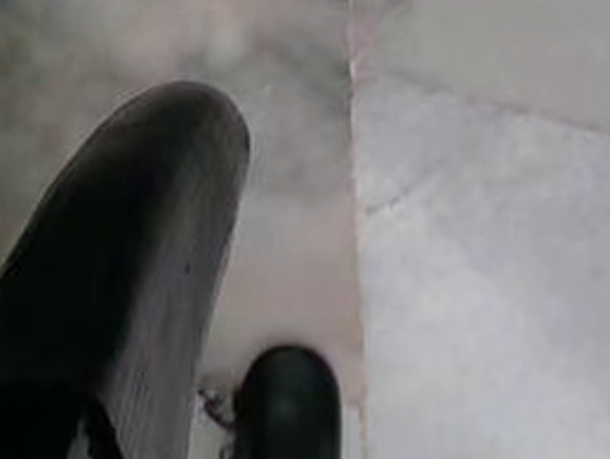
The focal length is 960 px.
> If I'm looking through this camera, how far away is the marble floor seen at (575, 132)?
64.4 cm, roughly.
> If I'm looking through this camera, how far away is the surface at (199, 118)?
9.4 cm, roughly.
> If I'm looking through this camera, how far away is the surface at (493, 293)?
64.3 cm, roughly.
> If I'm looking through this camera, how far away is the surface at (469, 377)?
64.2 cm, roughly.
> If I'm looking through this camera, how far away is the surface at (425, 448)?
64.2 cm, roughly.
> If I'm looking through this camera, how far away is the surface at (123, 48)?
65.8 cm, roughly.
